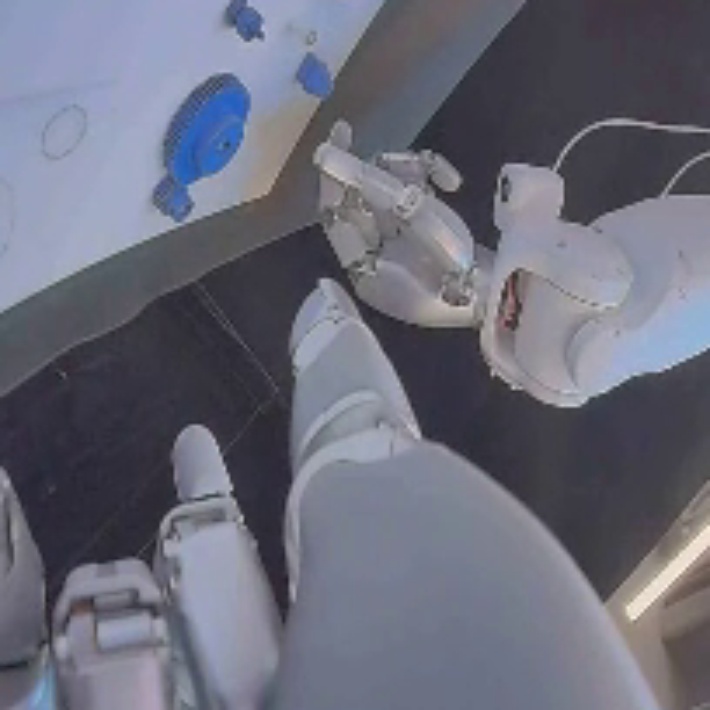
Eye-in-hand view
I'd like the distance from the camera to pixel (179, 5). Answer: 7.7 inches.
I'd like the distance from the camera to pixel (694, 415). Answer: 40.7 inches.
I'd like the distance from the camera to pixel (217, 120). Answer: 10.4 inches.
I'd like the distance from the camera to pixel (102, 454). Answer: 30.3 inches.
